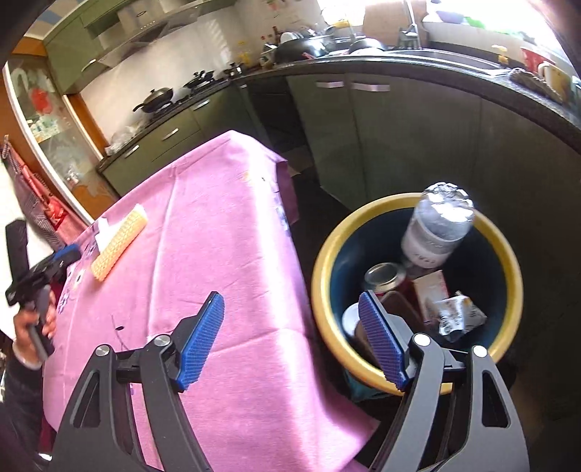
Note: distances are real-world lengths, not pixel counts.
What's the straight distance from pixel (251, 167) over to pixel (187, 231)? Answer: About 13.4 centimetres.
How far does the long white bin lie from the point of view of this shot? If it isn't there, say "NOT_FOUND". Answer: NOT_FOUND
checking depth order, the slanted bottle or pixel (328, 419) nearer the camera? If it isn't there, say "NOT_FOUND". Answer: Pixel (328, 419).
